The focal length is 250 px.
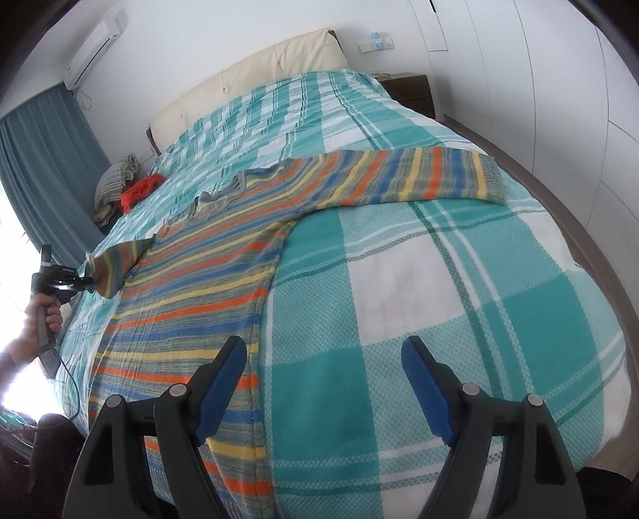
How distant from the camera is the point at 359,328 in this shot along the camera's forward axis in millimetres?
174

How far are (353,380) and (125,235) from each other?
3.264ft

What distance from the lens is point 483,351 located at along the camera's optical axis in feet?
0.415

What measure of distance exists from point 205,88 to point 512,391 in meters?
2.070

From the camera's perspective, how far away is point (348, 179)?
0.301m

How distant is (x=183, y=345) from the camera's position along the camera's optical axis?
0.727 ft

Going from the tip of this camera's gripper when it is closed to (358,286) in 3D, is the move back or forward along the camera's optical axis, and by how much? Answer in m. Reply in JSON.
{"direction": "forward", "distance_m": 0.068}

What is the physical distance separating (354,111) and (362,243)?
0.498 m

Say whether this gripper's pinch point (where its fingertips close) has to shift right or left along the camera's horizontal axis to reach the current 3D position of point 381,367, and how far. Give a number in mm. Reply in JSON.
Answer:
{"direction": "right", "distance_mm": 37}

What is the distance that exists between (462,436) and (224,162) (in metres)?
0.909

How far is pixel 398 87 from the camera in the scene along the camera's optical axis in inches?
44.55

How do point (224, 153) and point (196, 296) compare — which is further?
point (224, 153)

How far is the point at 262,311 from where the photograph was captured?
216mm

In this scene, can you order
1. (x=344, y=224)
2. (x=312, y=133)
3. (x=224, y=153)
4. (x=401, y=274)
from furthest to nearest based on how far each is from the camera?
1. (x=224, y=153)
2. (x=312, y=133)
3. (x=344, y=224)
4. (x=401, y=274)

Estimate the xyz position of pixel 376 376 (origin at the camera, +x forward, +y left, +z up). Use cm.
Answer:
(14.8, -3.4, -6.6)

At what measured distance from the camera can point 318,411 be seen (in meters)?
0.147

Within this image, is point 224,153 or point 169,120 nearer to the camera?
point 224,153

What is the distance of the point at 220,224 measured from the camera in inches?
14.53

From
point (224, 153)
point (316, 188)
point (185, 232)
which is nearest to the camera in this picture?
point (316, 188)

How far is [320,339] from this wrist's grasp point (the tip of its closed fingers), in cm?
5.3

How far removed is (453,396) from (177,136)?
217.1 cm

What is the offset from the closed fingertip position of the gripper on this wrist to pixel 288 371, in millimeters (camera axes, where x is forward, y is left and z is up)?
(45, 27, -35)

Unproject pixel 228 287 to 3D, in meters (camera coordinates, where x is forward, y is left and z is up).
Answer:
(0.255, 0.102, -0.013)

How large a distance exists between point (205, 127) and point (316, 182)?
156.8cm

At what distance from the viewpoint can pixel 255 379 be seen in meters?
0.176

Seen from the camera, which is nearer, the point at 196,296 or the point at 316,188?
the point at 196,296

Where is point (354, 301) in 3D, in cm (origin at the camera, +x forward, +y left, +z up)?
(18.9, -2.5, -2.0)
